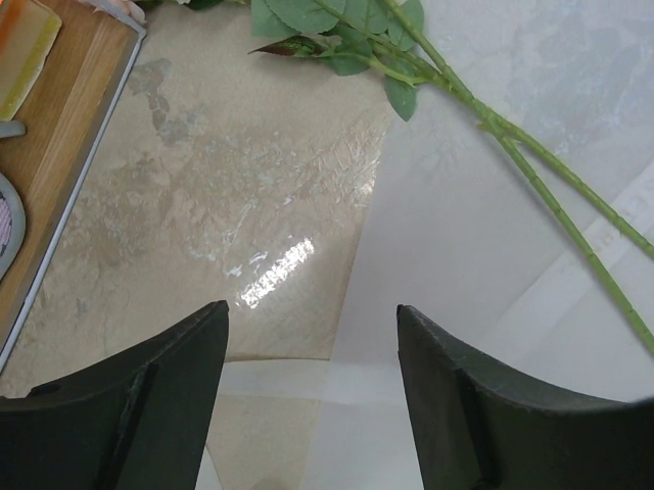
The spot at pixel (289, 403) lies at roughly 0.246 m from the camera.
The camera depth at the spot at pixel (460, 297) is 0.231 m.
Measured from the camera, the spot at pixel (367, 93) is 0.231 m away.
